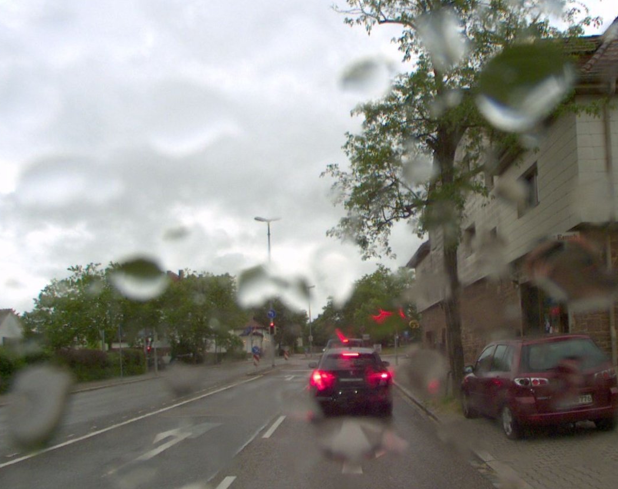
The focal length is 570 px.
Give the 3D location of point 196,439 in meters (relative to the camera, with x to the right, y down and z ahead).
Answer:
(-1.88, 3.23, 9.30)

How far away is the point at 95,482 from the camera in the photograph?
252 inches

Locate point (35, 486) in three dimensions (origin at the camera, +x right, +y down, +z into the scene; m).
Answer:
(-3.03, 2.65, 6.15)

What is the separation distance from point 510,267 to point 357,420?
28.0 ft

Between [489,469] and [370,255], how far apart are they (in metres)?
11.0

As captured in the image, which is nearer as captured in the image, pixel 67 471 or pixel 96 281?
pixel 67 471

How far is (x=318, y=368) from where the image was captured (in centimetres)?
1201

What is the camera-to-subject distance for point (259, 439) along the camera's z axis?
8965 mm

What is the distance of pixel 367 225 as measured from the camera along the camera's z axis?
15819 mm

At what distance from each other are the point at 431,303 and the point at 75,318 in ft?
153

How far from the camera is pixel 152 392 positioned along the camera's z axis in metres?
20.9

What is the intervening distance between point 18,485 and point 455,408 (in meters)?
8.17

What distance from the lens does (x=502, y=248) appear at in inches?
693

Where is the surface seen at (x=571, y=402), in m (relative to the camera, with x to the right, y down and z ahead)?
(3.72, 2.18, 7.64)

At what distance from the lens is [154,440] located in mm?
9329

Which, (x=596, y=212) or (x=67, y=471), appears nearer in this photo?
(x=67, y=471)

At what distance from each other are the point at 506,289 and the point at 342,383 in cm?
831

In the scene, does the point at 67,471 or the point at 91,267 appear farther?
the point at 91,267

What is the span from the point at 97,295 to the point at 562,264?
54938 millimetres

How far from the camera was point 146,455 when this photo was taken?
7.89 meters

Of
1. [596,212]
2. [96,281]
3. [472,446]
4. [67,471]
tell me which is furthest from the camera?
[96,281]

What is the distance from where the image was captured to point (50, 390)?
26.1 meters

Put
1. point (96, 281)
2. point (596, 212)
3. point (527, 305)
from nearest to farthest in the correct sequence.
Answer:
1. point (596, 212)
2. point (527, 305)
3. point (96, 281)
